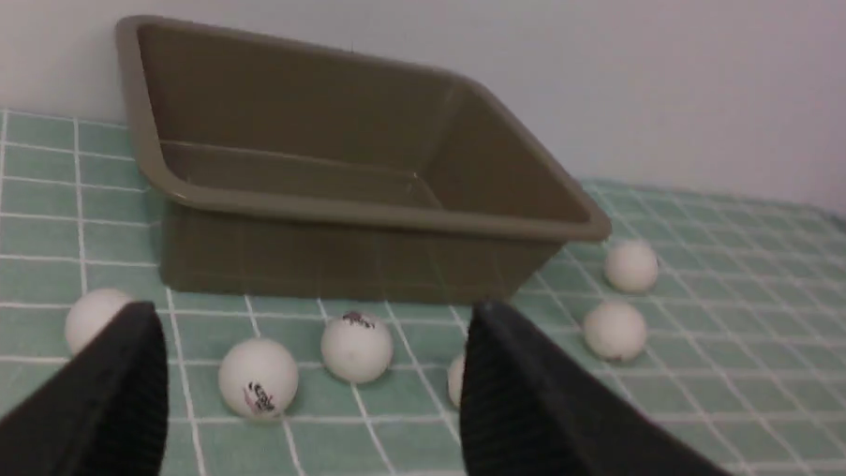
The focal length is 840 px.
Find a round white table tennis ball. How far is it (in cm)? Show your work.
Location: (258, 369)
Edges: (258, 337), (258, 419)
Size in the image = 419 - 337 = 82 px
Actual size ~ 3.9 cm
Depth = focal length * actual size / size in the image = 840 * 3.9 / 82 = 40.0 cm
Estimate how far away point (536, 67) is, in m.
0.708
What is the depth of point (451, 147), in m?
0.671
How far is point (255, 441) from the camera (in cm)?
42.0
